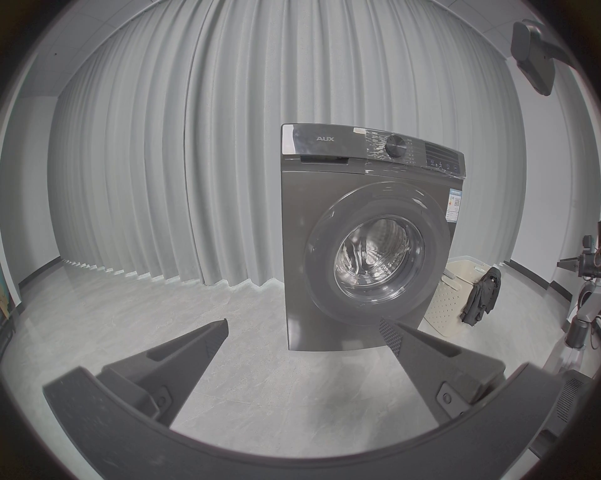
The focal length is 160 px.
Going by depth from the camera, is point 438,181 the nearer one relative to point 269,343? Yep
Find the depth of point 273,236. It's roughly 39.8 inches from the lens.
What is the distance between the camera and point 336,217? I'd estimate 15.7 inches.
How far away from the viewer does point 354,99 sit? I'd estimate 27.8 inches.
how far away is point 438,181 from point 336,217 They're about 13.4 inches apart.
